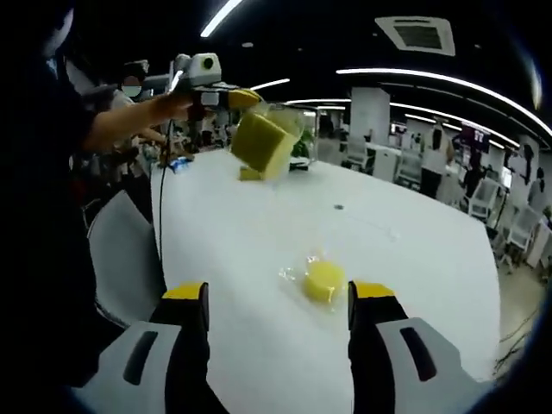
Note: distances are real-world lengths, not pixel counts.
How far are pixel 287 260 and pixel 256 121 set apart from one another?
30.1 centimetres

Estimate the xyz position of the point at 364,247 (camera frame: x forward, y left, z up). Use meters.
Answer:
(0.436, -0.230, -0.113)

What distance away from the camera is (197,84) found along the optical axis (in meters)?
0.249

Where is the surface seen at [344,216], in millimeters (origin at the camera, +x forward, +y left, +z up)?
(584, -225, -42)

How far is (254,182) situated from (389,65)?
3835 mm

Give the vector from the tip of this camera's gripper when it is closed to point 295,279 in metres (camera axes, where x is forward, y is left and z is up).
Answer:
(0.222, -0.025, -0.099)

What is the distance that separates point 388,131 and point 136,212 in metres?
6.102

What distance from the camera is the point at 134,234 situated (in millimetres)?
364

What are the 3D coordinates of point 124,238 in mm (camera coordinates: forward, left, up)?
(311, 358, -80)

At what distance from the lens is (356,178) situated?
39.81 inches

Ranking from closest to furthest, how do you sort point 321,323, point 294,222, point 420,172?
point 321,323 → point 294,222 → point 420,172

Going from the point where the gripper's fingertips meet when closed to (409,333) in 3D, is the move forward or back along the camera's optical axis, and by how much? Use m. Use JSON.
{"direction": "back", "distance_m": 0.085}

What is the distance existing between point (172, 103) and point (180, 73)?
62mm

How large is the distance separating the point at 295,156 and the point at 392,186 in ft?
1.932

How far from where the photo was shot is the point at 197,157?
5.304 feet

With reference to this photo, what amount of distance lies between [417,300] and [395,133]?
19.278ft

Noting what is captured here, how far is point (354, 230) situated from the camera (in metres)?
0.509

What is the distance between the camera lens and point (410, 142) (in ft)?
13.244

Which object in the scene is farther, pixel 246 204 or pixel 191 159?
pixel 191 159

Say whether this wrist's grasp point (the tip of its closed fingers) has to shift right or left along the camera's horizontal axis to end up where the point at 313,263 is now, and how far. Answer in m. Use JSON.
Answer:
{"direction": "right", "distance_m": 0.060}

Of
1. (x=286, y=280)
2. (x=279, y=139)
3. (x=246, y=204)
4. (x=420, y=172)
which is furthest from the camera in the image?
(x=420, y=172)

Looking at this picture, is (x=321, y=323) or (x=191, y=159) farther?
(x=191, y=159)

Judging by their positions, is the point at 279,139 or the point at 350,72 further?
the point at 350,72

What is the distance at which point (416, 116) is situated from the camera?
4002mm

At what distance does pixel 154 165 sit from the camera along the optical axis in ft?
4.638

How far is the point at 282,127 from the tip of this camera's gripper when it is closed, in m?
0.188

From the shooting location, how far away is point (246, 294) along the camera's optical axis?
312mm
